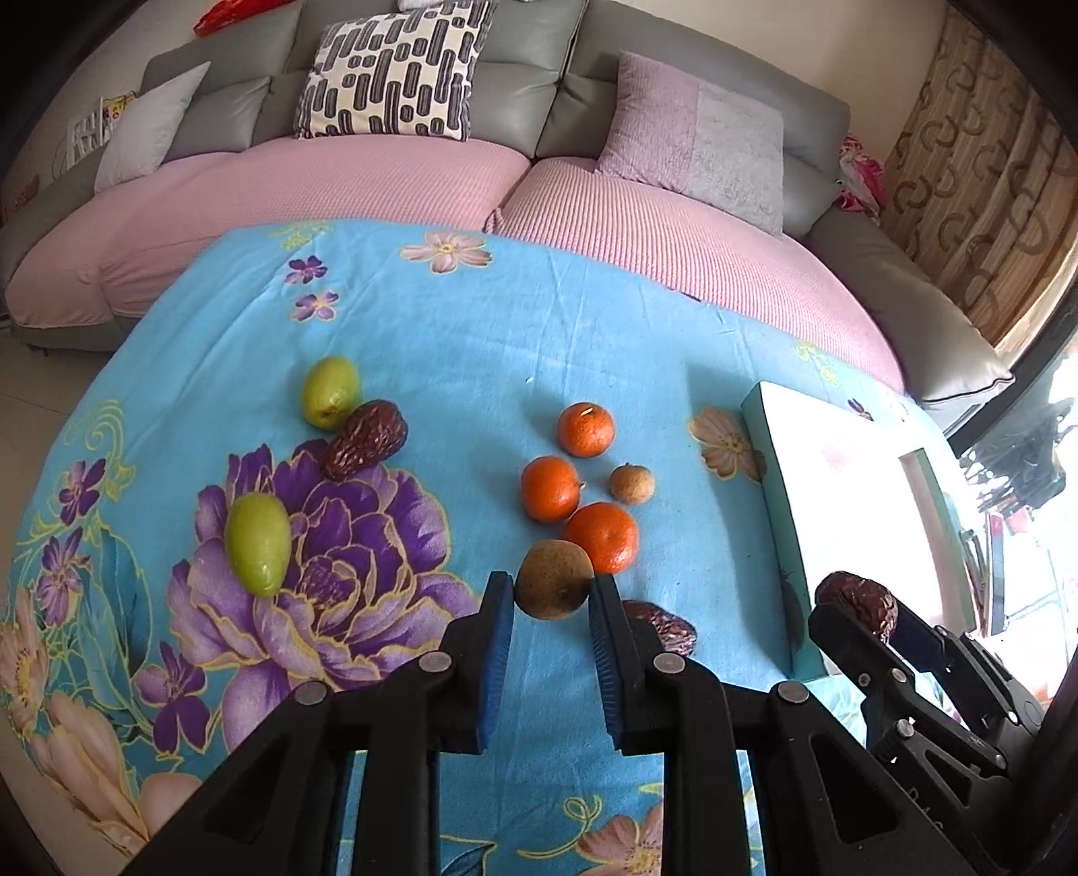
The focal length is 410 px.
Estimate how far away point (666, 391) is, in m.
0.312
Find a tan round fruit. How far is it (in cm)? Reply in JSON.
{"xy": [556, 573], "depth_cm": 12.1}
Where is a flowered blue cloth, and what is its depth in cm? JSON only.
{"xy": [398, 299], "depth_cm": 29.9}
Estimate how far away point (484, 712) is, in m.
0.068
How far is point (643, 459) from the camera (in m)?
0.270
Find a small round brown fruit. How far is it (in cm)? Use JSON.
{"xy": [630, 482], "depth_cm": 23.4}
